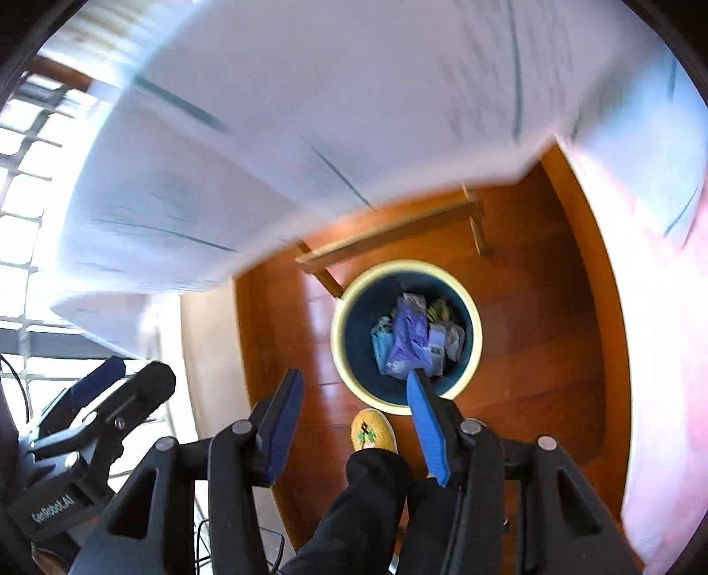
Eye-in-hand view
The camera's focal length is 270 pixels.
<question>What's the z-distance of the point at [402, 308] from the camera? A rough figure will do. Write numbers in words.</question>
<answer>Fifty-four centimetres</answer>
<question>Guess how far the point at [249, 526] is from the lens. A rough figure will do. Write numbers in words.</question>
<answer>Four centimetres</answer>
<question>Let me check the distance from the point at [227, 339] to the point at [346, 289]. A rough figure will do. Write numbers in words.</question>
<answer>Thirty-eight centimetres</answer>
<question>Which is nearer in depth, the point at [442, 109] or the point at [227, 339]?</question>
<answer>The point at [442, 109]</answer>
